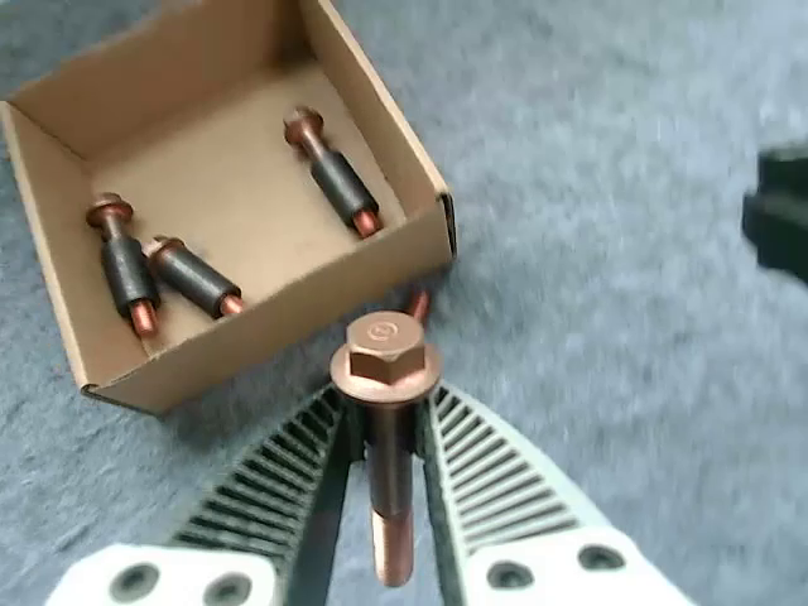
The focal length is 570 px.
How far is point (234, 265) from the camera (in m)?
0.27
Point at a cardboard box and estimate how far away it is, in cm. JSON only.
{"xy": [164, 116], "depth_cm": 30.1}
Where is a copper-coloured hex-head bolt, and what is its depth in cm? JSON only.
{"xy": [385, 366], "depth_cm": 10.9}
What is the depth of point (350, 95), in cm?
27.2
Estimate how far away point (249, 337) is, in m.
0.23
